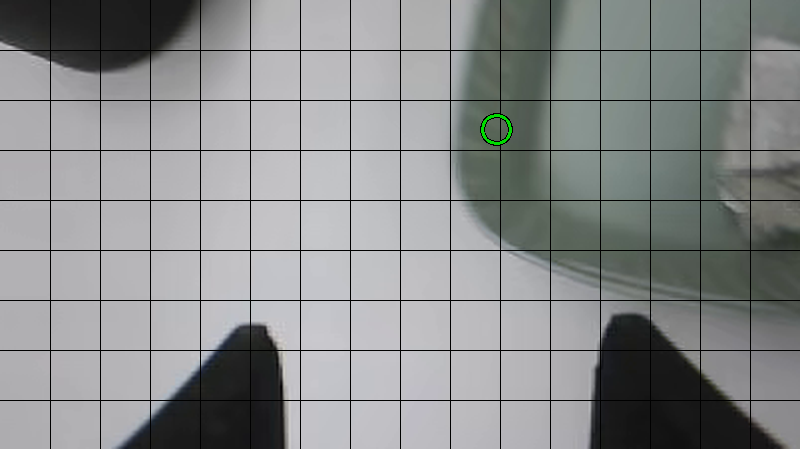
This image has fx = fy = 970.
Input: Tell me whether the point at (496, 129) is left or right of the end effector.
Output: right
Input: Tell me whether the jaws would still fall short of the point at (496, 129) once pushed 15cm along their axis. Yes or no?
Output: Yes
